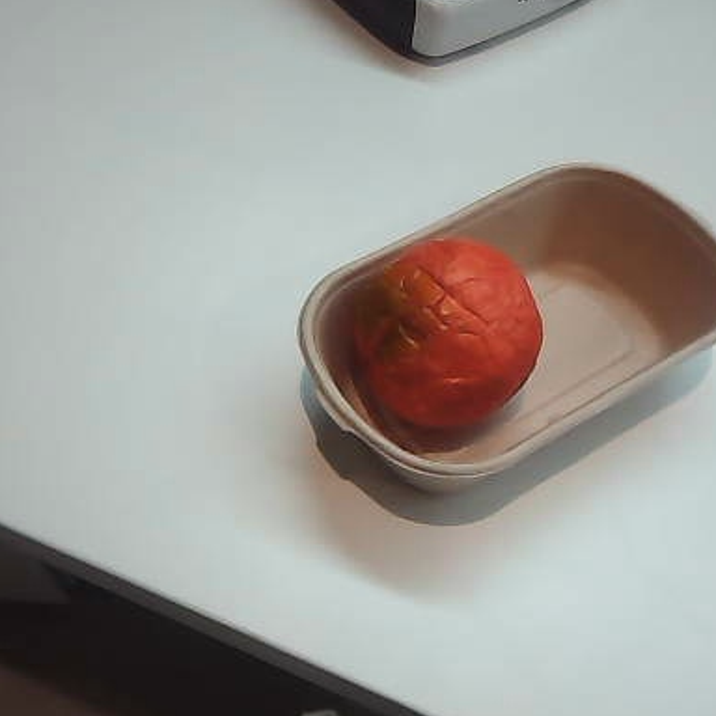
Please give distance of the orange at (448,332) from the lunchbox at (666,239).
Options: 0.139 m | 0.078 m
0.139 m

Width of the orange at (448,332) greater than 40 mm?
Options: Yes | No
Yes

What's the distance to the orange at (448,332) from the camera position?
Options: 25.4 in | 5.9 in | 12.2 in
12.2 in

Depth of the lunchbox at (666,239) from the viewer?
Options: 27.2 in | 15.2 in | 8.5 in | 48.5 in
15.2 in

